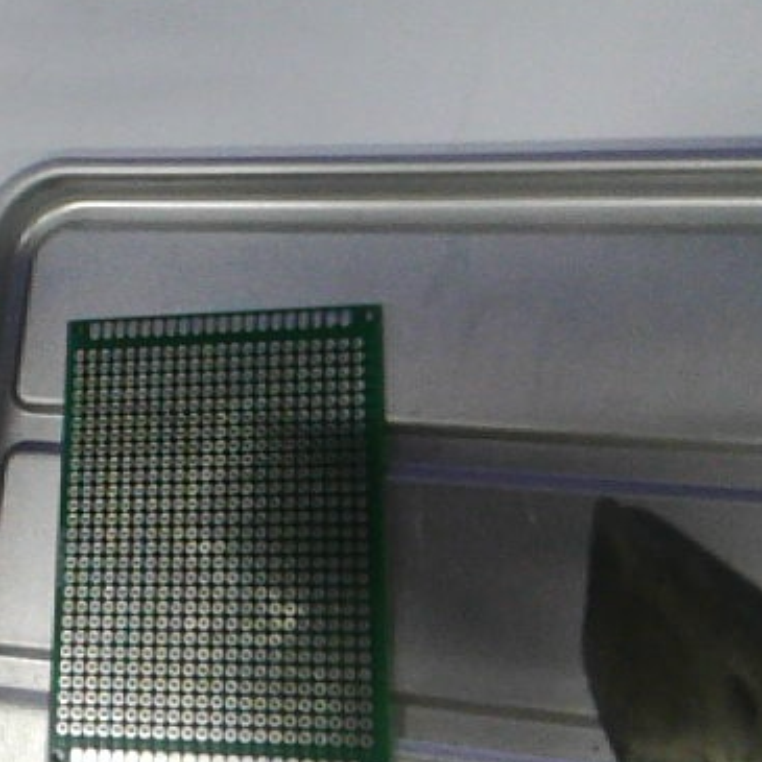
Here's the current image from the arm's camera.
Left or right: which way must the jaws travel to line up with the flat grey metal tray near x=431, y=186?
right
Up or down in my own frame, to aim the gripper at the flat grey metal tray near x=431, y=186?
up
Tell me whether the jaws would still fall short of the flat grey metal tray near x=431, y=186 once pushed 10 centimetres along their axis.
nope
